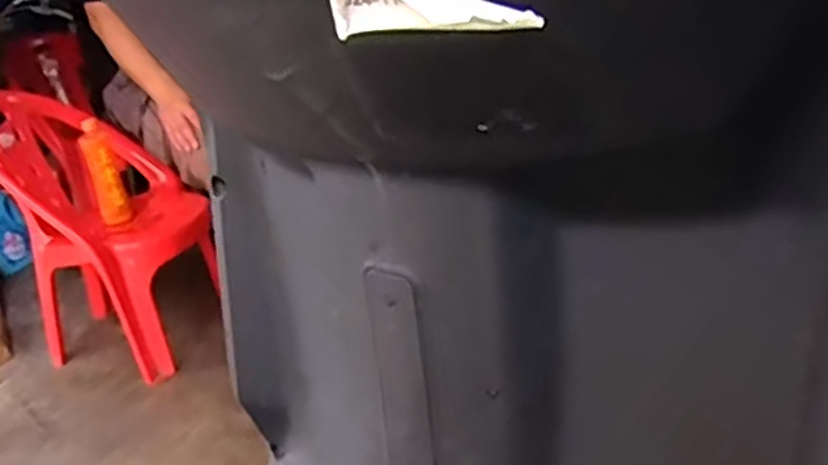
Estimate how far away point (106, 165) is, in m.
1.727
